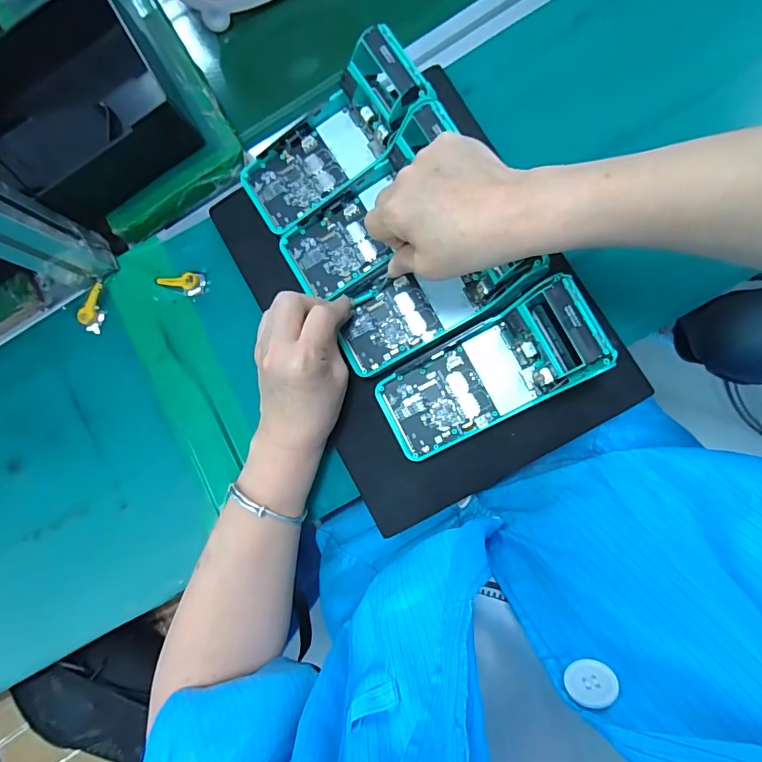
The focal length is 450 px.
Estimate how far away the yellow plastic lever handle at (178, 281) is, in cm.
42.9
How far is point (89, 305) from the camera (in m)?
0.428
